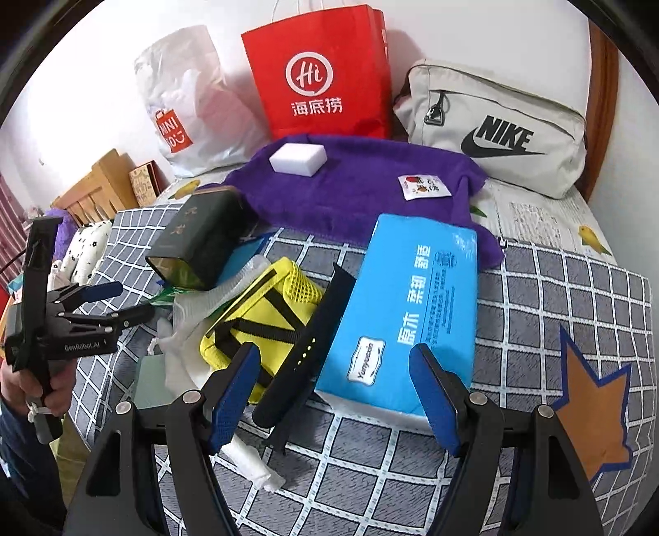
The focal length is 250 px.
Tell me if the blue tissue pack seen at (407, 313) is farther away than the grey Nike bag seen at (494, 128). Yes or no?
No.
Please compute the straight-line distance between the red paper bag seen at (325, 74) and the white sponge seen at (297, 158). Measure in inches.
6.2
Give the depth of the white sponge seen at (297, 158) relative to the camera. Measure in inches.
13.9
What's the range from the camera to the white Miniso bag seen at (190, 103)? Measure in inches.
12.3
